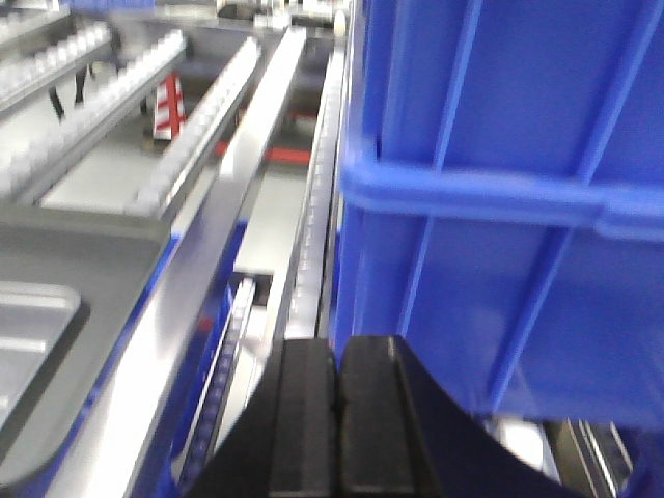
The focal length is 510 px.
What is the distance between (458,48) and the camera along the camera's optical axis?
21.8 centimetres

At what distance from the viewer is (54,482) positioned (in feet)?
0.88

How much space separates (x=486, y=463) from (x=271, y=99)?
73.2 centimetres

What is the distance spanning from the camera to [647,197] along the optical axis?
232 mm

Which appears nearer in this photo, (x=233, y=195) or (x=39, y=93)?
(x=233, y=195)

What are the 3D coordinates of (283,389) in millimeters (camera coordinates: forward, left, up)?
(94, 8, -29)

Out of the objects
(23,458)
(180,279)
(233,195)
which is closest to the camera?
(23,458)

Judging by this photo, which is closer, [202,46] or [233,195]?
[233,195]

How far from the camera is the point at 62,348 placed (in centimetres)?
34.0

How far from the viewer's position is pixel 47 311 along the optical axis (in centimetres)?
37.6

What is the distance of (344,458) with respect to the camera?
0.251 feet

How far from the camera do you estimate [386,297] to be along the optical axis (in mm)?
287

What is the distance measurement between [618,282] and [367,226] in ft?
0.45

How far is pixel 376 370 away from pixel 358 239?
16.4 cm

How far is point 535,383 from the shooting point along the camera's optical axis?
32.1 centimetres

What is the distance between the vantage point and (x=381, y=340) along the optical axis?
4.28 inches

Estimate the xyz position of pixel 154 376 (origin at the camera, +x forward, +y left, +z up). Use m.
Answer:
(0.327, 0.111, -0.091)

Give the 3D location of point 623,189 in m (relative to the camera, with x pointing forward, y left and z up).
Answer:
(0.238, -0.134, 0.020)

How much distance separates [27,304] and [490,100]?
1.162 feet

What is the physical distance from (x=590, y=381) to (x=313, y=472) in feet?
0.99

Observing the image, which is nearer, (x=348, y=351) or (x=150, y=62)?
(x=348, y=351)

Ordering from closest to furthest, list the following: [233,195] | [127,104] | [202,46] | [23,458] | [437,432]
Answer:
[437,432] < [23,458] < [233,195] < [127,104] < [202,46]
